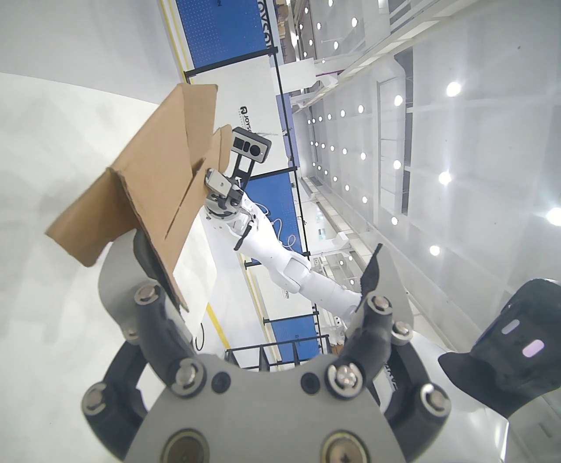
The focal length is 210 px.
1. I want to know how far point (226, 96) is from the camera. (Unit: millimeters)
That's 2623 millimeters.
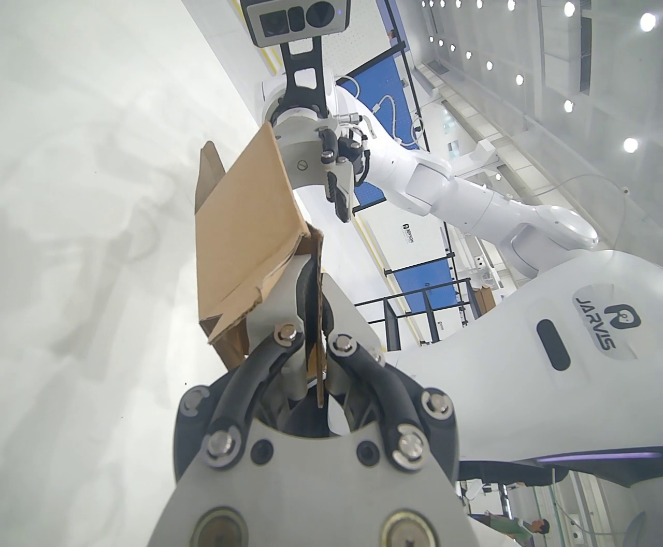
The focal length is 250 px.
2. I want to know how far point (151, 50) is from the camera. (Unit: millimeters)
That's 336 millimeters.
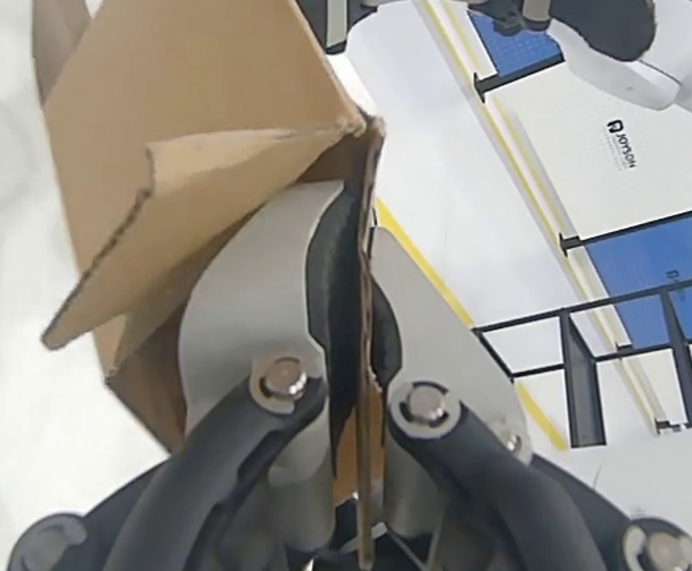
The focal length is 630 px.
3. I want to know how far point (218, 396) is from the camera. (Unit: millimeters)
That's 95 millimeters.
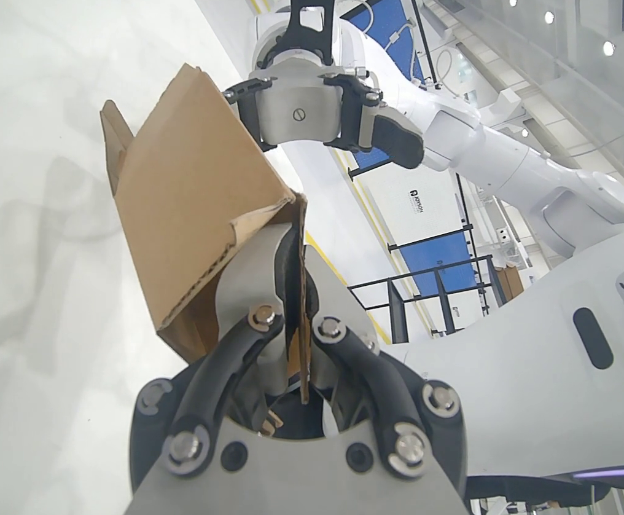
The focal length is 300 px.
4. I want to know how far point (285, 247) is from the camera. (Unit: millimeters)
That's 112 millimeters.
